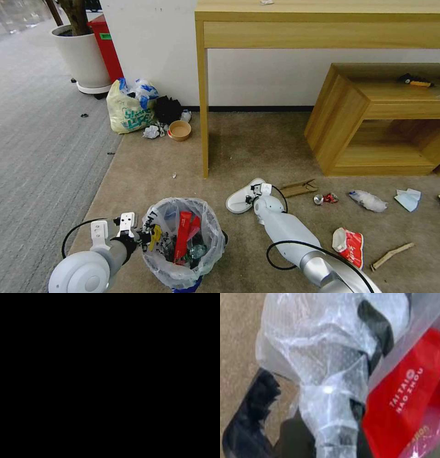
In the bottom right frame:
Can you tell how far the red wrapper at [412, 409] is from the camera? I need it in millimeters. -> 201 mm
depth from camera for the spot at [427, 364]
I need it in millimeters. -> 198 mm
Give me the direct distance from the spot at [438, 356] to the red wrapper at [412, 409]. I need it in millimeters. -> 34 mm
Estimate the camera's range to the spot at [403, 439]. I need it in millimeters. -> 204 mm
